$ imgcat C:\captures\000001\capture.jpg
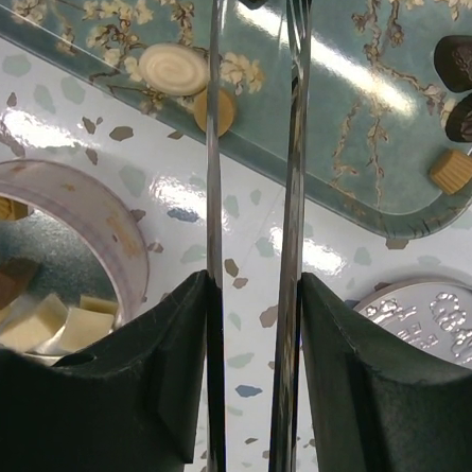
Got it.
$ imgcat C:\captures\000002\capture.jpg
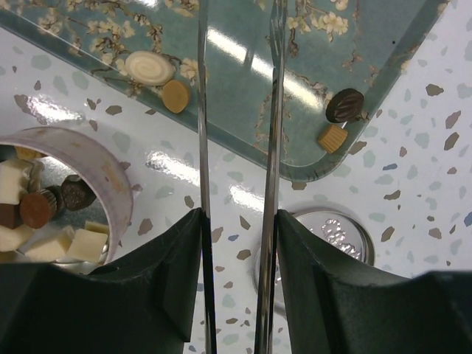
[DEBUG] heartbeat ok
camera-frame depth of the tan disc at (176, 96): 0.237 meters
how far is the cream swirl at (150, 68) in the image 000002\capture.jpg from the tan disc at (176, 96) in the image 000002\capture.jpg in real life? 0.029 meters
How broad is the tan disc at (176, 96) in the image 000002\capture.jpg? 0.024 meters
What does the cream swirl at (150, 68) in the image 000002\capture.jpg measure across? 0.025 meters
